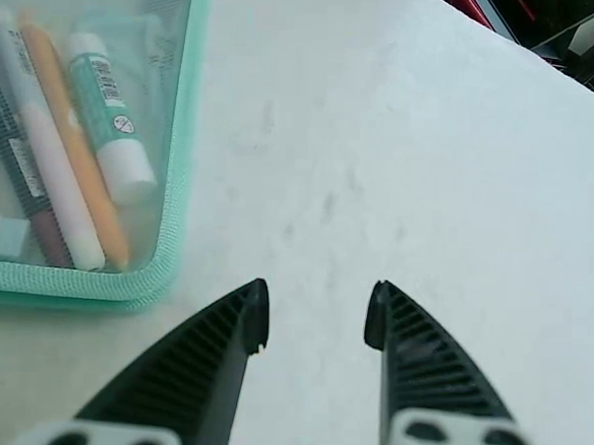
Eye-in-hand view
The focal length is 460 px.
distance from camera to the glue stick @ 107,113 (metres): 0.236
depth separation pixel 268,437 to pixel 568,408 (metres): 0.064
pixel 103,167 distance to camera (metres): 0.223
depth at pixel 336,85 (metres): 0.315
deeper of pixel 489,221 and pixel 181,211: pixel 489,221
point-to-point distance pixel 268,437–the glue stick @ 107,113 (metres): 0.174
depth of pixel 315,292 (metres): 0.233
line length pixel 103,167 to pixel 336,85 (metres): 0.166
